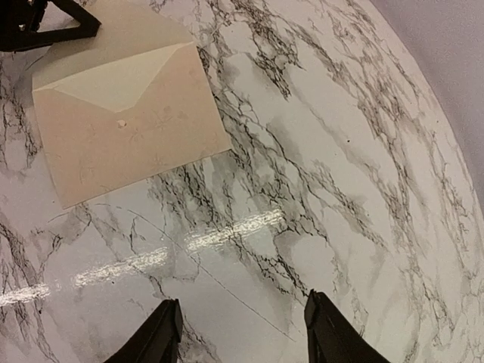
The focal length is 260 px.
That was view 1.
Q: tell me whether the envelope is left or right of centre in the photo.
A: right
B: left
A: B: left
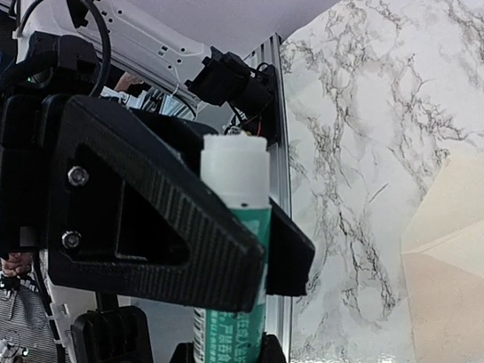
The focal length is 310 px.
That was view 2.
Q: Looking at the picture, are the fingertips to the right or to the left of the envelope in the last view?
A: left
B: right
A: A: left
